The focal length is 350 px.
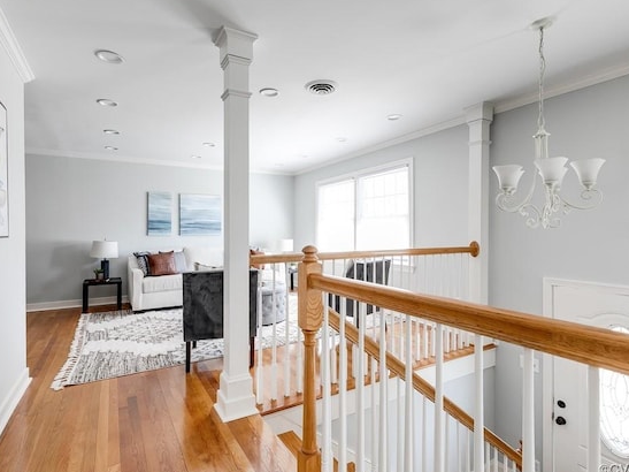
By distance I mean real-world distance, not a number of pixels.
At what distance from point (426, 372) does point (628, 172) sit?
2227 mm

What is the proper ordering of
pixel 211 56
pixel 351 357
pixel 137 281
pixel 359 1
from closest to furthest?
pixel 359 1
pixel 211 56
pixel 351 357
pixel 137 281

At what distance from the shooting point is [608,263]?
2831mm

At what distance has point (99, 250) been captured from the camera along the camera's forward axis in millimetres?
4951

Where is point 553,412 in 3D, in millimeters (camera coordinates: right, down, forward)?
(2005, 1485, 2989)

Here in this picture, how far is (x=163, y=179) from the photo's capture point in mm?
5938

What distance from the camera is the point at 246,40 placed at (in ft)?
7.20

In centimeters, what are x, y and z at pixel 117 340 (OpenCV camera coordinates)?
(-212, 112, 365)

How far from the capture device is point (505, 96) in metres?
3.34

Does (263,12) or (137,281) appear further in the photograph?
(137,281)

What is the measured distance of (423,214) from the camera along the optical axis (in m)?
4.36

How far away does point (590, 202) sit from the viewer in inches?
115

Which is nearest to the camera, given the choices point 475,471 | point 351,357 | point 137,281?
point 475,471

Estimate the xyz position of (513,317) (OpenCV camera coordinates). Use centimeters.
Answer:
(41, 17, 74)

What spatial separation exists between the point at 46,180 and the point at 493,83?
5.93 meters

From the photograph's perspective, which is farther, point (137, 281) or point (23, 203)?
point (137, 281)

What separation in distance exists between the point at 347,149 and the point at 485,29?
10.1ft

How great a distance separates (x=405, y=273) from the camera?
4460 millimetres

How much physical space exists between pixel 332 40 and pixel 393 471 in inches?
137

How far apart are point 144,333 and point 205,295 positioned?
1601 mm

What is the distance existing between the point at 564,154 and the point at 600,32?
3.43 feet

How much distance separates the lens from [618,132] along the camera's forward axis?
2.79 metres

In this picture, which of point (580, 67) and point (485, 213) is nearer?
point (580, 67)
